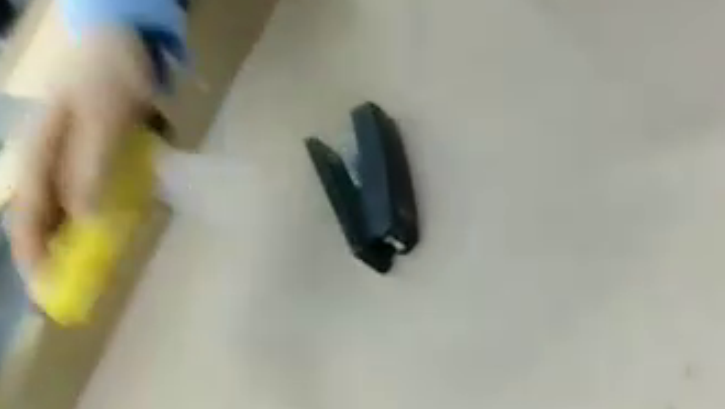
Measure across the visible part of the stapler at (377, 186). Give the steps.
Real span: about 5.5 cm
Endpoints: (330, 207), (409, 173)
Span in the image = sqrt((409 - 330)^2 + (207 - 173)^2) = 86 px
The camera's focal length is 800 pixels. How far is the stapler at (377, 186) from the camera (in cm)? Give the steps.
Distance = focal length * real span / span in the image = 800 * 5.5 / 86 = 51.2 cm
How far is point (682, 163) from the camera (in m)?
0.39
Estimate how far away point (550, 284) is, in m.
0.42
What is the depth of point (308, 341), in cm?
52.9
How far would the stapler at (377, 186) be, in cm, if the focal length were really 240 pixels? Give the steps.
Distance = focal length * real span / span in the image = 240 * 5.5 / 86 = 15.3 cm
